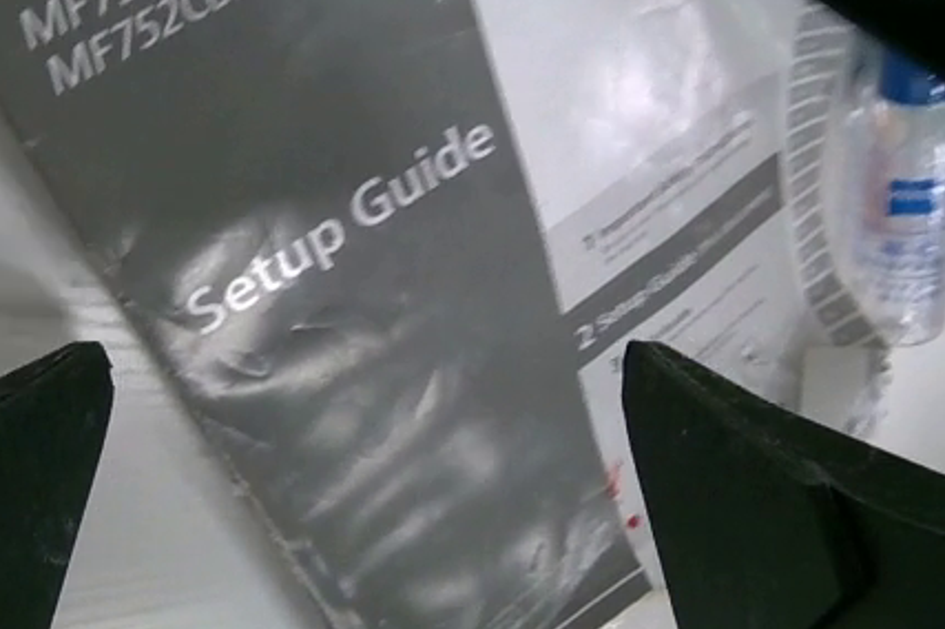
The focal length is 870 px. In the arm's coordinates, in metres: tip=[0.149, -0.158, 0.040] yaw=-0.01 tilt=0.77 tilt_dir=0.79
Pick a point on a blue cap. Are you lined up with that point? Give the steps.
Blue cap: pixel (910, 91)
Spot straight below the gripper: (285, 305)
Error right in the picture ≈ 0.203 m
Error up in the picture ≈ 0.023 m
Picture right, in the arm's axes = (cos(yaw), sin(yaw)) = (cos(-0.01), sin(-0.01)) = (1.000, -0.010)
Picture up, in the arm's axes = (-sin(yaw), cos(yaw)) = (0.010, 1.000)
Move = error right × picture right + error up × picture up = 0.203 × (1.000, -0.010) + 0.023 × (0.010, 1.000) = (0.203, 0.021) m
Goal = tip + move = (0.149, -0.158) + (0.203, 0.021) = (0.352, -0.137) m
Length of the move = √(0.203² + 0.021²) = 0.204 m
Lined up (within 0.02 m)? 0.204 ≥ 0.02, so no
